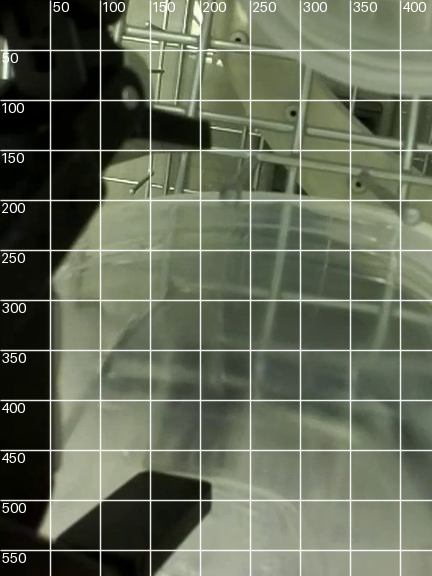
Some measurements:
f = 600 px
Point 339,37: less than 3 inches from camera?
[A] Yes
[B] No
B
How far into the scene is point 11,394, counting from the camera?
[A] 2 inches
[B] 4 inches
B
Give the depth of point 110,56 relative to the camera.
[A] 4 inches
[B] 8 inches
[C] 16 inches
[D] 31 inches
A
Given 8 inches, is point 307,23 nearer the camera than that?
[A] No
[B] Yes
B
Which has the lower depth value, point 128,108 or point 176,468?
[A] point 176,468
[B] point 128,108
B
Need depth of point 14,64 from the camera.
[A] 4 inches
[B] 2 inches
A
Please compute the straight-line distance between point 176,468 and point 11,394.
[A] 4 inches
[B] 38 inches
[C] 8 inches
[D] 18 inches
A
